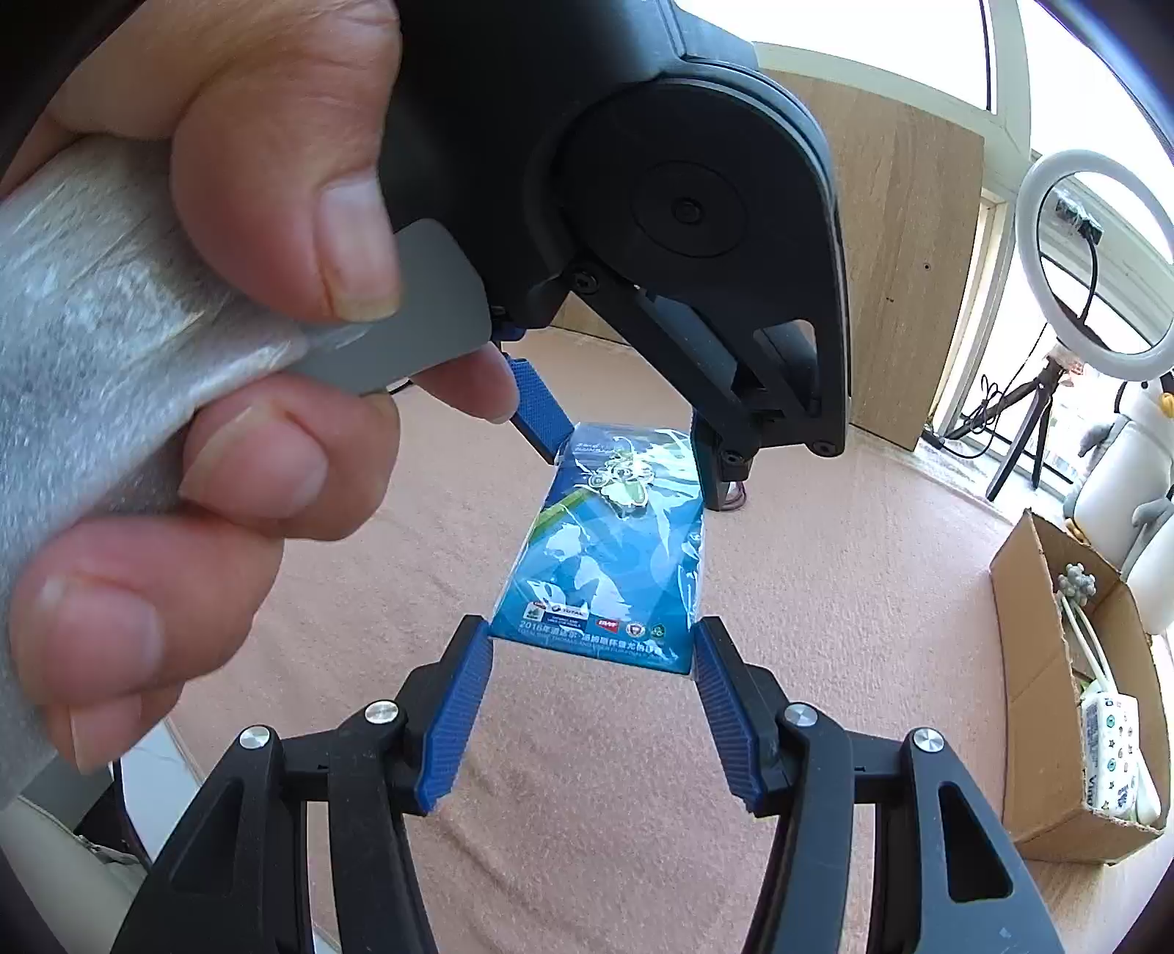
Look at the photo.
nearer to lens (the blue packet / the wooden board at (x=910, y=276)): the blue packet
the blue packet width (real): 0.05 m
